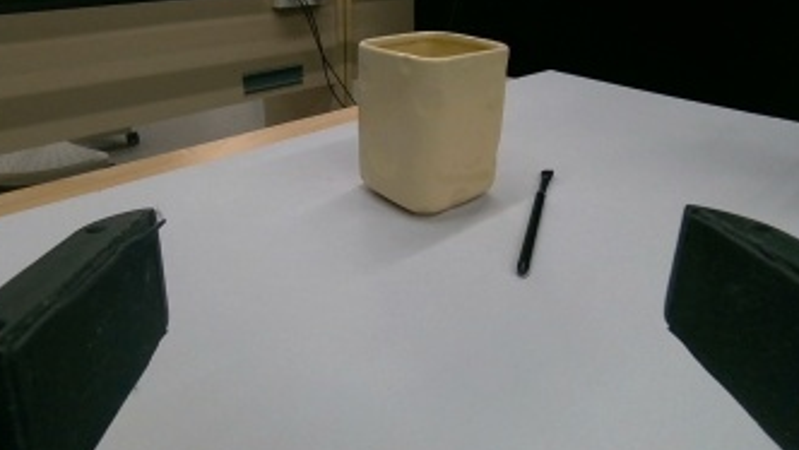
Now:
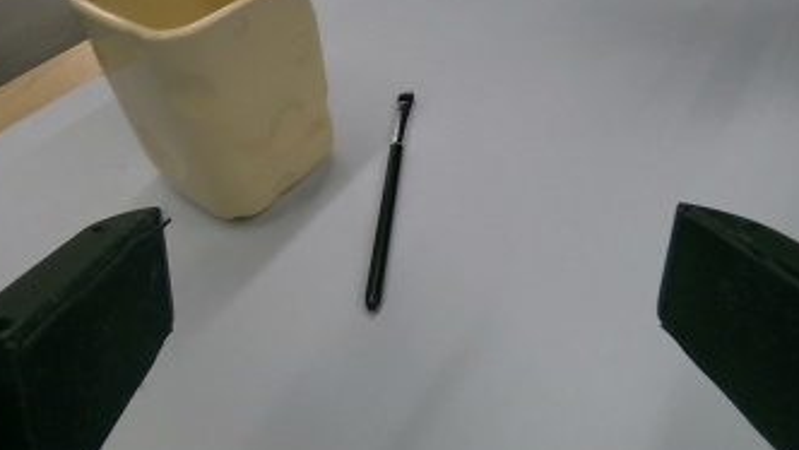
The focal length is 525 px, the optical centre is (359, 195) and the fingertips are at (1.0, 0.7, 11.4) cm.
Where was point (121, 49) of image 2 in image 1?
[386, 73]
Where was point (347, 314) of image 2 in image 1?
[501, 275]
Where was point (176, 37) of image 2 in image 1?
[434, 61]
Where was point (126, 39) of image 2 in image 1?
[398, 63]
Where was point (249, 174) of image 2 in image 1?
[439, 176]
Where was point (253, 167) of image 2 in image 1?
[444, 172]
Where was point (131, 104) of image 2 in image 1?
[366, 120]
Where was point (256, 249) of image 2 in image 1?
[428, 234]
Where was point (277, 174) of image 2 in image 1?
[457, 186]
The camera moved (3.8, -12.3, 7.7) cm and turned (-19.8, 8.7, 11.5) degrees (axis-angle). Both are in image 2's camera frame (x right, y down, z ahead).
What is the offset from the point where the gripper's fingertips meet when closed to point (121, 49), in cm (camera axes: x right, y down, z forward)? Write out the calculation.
Match in image 1: (386, 73)
Lens distortion: small
Corrected for the turn = (386, 73) rotated by (19.8, -8.7, -11.5) degrees = (254, -140)
Parallax in y = -140 - 49 = -189 px
Pixels from centre = -140 - 195 = -335 px
Depth = (focal length * move down - pixels from centre * move ahead) / parallax = (525 * (-12.3) - (-335) * 7.7) / (-189) = (-6457.5 - (-2579.5)) / (-189) = -3878 / (-189) = 20.5 cm
Right of the camera = (x - centre x) * depth / focal length = (121 - 359) * 20.5 / 525 = -9.3 cm
Down from the camera = (y - centre y) * depth / focal length = (49 - 195) * 20.5 / 525 = -5.7 cm
Offset = (right, down, depth) - fingertips = (-9.3, -5.7, 20.5) - (1.0, 0.7, 11.4) = (-10.3, -6.4, 9.1) cm
Between the fingers? no
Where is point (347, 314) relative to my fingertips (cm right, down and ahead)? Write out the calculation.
Match in image 1: (501, 275)
Lens distortion: small
Corrected for the turn = (501, 275) rotated by (19.8, -8.7, -11.5) degrees = (414, 71)
Parallax in y = 71 - 314 = -243 px
Pixels from centre = 71 - 195 = -124 px
Depth = (focal length * move down - pixels from centre * move ahead) / parallax = (525 * (-12.3) - (-124) * 7.7) / (-243) = (-6457.5 - (-954.8)) / (-243) = -5502.7 / (-243) = 22.6 cm
Right of the camera = (x - centre x) * depth / focal length = (347 - 359) * 22.6 / 525 = -0.5 cm
Down from the camera = (y - centre y) * depth / focal length = (314 - 195) * 22.6 / 525 = 5.1 cm
Offset = (right, down, depth) - fingertips = (-0.5, 5.1, 22.6) - (1.0, 0.7, 11.4) = (-1.5, 4.4, 11.2) cm
Between the fingers? no
